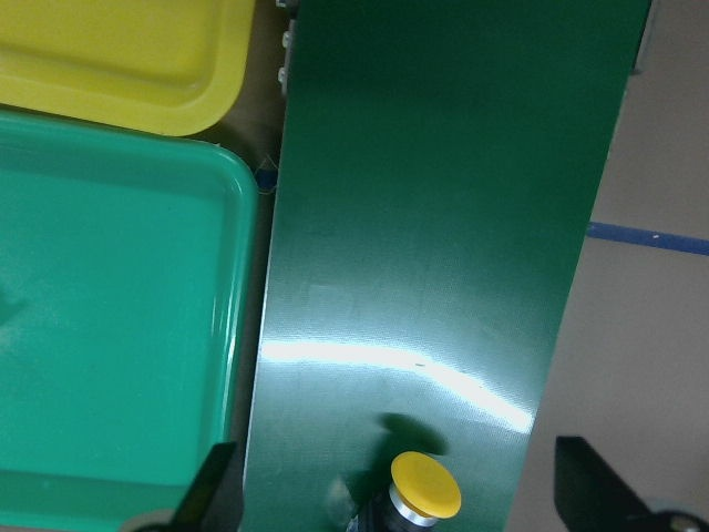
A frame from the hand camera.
1. What depth does the camera see the yellow button at? Roughly is fine. Spell it out.
Ten inches
2. How far do I need to slide sideways to line up with the yellow button? Roughly is fine. Spell it out.
One inch right
